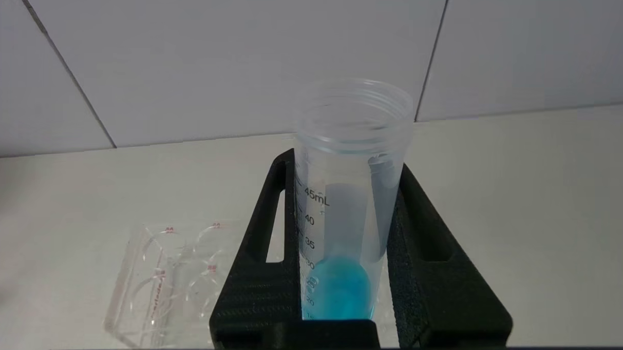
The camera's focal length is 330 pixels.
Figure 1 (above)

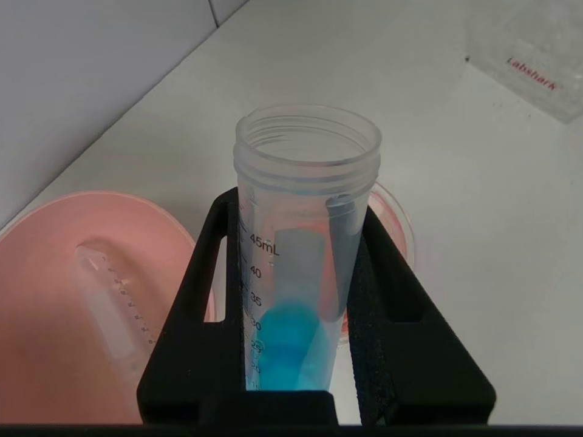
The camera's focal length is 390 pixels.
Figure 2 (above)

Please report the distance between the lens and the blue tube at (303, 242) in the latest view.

9.3 centimetres

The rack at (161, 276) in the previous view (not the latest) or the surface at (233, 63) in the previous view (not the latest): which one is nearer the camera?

the rack at (161, 276) in the previous view (not the latest)

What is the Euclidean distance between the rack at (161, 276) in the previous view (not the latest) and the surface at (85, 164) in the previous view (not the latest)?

20.3 centimetres

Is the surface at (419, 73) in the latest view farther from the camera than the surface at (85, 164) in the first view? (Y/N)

N

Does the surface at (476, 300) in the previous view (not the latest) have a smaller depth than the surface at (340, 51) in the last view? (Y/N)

Y

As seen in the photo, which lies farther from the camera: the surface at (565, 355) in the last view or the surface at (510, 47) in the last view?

the surface at (510, 47) in the last view

